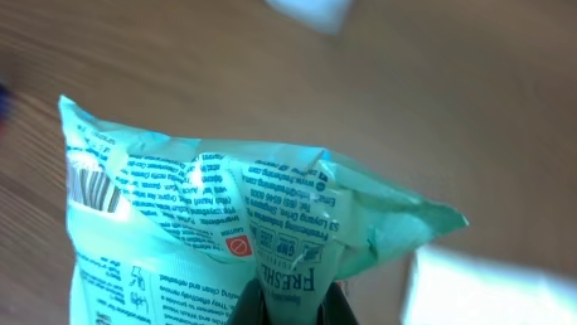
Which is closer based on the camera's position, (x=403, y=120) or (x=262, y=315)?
(x=262, y=315)

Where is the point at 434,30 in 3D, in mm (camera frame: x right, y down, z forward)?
(151, -136, 418)

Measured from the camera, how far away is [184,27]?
415 millimetres

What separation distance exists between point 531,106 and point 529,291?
179 millimetres

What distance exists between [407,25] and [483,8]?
86mm

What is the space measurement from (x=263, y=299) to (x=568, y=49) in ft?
1.539

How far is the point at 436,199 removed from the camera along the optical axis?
14.89 inches

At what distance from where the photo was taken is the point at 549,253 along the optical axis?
0.369 metres

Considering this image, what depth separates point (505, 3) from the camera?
0.427 m

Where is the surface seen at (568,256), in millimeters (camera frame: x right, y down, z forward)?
(256, 86, 368)

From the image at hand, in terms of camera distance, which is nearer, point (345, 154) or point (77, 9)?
point (345, 154)

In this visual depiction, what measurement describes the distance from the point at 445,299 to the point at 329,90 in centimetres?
21.5

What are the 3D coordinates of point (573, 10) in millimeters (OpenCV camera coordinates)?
(305, -162, 426)

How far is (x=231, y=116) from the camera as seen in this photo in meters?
0.393

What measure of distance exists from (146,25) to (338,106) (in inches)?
8.34

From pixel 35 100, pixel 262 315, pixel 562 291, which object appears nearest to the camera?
pixel 262 315

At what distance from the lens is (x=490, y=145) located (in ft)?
1.284

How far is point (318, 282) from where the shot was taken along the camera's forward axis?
0.077 m

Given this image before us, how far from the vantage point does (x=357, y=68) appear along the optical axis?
407mm

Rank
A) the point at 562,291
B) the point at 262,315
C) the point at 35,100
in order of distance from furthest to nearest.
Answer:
1. the point at 35,100
2. the point at 562,291
3. the point at 262,315

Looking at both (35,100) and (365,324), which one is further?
(35,100)

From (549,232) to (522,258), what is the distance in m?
0.038

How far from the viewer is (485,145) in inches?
15.40
